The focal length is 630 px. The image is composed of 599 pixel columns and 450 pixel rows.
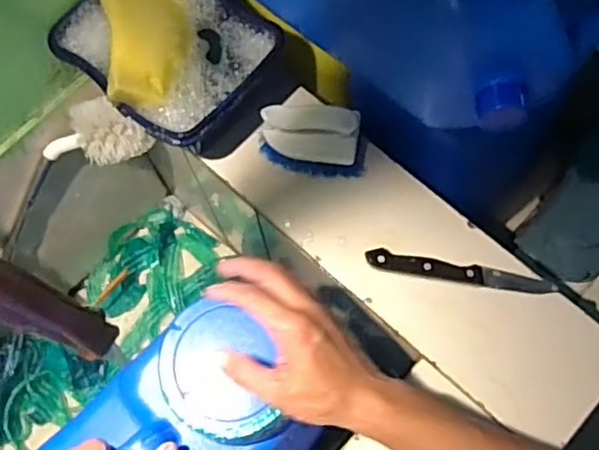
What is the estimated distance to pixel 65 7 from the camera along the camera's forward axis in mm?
645

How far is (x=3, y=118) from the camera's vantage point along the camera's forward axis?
0.68 m

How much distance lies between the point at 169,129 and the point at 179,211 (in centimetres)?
45.7

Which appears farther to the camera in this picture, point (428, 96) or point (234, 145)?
point (234, 145)

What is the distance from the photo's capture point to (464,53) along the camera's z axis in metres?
0.47

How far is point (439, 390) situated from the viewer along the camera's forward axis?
0.57 meters

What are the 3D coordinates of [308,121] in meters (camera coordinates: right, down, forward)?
(0.009, -0.099, 0.605)

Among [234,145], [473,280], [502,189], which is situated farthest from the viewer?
[502,189]

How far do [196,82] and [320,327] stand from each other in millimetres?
285

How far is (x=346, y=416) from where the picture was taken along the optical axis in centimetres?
44.4

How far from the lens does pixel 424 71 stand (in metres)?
0.51

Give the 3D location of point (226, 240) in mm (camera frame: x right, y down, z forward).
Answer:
(-120, 26, 1028)

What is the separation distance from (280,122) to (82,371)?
1.796 feet

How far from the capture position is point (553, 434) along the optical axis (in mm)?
570

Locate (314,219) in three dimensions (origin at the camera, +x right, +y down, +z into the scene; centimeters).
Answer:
(1.5, -0.6, 64.3)

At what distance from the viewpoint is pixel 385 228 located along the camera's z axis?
62.9 centimetres

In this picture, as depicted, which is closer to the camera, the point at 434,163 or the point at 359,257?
the point at 359,257

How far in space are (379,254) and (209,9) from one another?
0.996 ft

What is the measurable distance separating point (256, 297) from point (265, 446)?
0.14 metres

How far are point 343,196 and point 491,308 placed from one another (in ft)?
0.60

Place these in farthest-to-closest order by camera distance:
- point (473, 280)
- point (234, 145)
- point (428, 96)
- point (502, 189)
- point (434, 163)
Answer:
point (502, 189)
point (434, 163)
point (234, 145)
point (473, 280)
point (428, 96)

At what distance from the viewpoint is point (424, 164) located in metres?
0.78

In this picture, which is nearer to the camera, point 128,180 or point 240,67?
point 240,67
